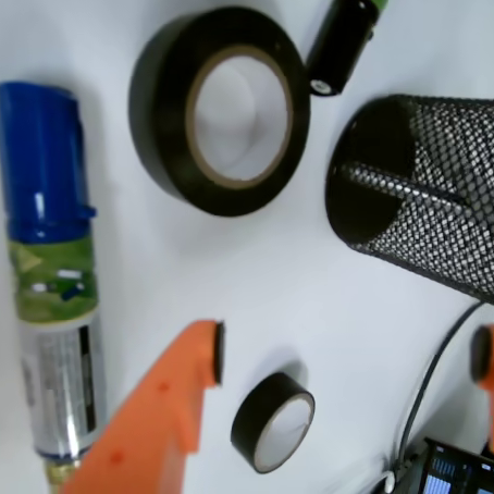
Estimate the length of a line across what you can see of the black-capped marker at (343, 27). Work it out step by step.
Real span ≈ 1.9 cm
Edge pixels: (324, 19), (369, 39)
Apparent span = √((369 − 324)² + (39 − 19)²) = 49 px
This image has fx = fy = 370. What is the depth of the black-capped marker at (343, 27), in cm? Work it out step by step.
Distance from the camera = focal length × real span / apparent span = 370 × 1.9 / 49 = 14.3 cm
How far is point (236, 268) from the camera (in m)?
0.16
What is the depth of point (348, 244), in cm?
20.1
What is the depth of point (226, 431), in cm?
19.1
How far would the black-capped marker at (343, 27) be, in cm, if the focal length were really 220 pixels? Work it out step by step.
Distance from the camera = focal length × real span / apparent span = 220 × 1.9 / 49 = 8.5 cm
